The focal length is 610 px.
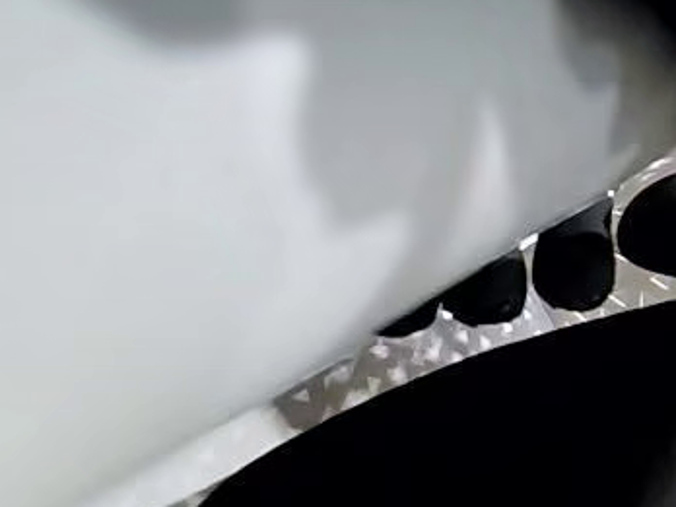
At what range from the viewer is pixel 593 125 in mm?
67

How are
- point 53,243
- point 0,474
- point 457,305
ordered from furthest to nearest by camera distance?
point 457,305
point 0,474
point 53,243

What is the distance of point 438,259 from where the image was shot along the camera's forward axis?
0.229 ft

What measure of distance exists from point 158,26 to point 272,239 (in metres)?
0.021

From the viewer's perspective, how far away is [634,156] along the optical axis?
2.95 inches

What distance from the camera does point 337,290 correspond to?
2.56 inches

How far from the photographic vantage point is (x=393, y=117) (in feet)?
0.211

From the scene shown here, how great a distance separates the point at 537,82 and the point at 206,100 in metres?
0.034

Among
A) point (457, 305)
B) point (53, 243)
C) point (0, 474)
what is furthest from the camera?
point (457, 305)

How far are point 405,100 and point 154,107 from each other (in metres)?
0.025

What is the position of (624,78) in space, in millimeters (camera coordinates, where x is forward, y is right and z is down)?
(67, 33, -21)

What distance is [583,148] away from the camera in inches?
2.70

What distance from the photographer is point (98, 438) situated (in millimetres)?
69

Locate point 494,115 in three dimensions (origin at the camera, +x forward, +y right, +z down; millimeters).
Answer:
(63, 16, -15)

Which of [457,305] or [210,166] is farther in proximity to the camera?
[457,305]

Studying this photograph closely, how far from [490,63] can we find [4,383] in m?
0.051

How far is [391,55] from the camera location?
6.4 centimetres

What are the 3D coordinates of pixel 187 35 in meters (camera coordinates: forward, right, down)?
(0.054, -0.012, -0.018)

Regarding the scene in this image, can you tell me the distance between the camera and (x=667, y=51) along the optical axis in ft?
0.220

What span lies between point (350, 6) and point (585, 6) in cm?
2.7

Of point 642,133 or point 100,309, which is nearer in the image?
point 100,309
